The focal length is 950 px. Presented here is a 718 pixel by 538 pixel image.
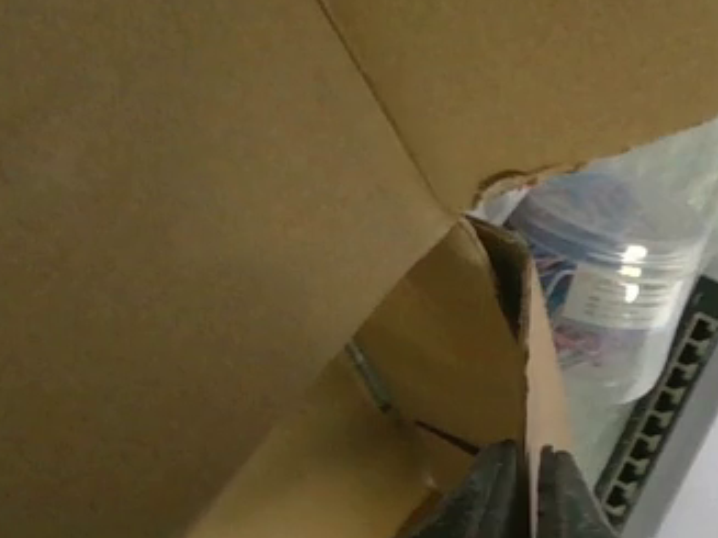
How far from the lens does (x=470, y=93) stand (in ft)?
0.419

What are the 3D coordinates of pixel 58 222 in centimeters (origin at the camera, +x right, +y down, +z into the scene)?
(-2.9, -0.4, 10.5)

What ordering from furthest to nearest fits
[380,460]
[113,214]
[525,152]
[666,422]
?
[666,422] → [380,460] → [525,152] → [113,214]

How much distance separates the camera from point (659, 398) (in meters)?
0.493

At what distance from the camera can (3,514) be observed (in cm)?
10.6

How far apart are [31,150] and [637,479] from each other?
17.79 inches

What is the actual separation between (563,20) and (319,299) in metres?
0.048

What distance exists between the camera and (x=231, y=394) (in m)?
0.123

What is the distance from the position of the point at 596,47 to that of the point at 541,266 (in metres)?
0.144

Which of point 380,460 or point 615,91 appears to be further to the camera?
point 380,460

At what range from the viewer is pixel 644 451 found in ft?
1.622

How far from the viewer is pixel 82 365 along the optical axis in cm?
10.9

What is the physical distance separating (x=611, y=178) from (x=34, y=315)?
0.209m

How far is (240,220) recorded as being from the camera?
0.120 m

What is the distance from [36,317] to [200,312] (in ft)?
0.063

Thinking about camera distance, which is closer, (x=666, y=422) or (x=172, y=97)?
(x=172, y=97)

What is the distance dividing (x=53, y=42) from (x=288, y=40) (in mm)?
29

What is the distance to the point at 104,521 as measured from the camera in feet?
0.374

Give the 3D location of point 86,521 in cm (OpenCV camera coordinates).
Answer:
(-3.0, 2.8, 11.2)

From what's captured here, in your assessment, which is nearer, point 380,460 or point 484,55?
point 484,55

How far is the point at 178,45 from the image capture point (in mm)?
111

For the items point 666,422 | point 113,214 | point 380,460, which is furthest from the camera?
point 666,422

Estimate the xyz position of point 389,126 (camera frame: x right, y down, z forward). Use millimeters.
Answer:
(5, -19, 134)
